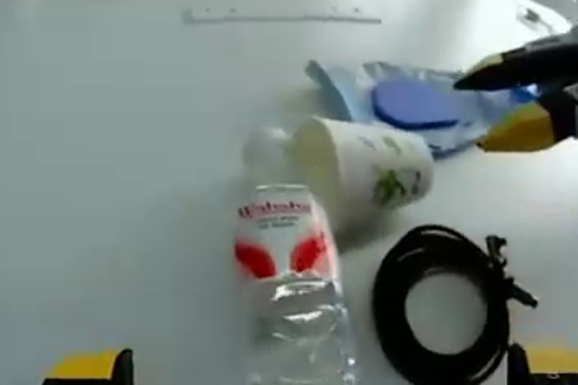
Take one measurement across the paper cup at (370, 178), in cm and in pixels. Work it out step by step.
Actual size ≈ 5.7 cm
Edge pixels: (347, 123), (384, 210)
Size in pixels = √((384 - 347)² + (210 - 123)²) = 95 px
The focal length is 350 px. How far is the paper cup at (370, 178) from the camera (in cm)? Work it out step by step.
Depth = focal length · actual size / size in pixels = 350 · 5.7 / 95 = 21.0 cm
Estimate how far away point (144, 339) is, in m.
0.168
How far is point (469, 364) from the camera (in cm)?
18.8
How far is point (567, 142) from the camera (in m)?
0.406
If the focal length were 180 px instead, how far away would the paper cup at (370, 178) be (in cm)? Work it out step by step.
Depth = focal length · actual size / size in pixels = 180 · 5.7 / 95 = 10.8 cm
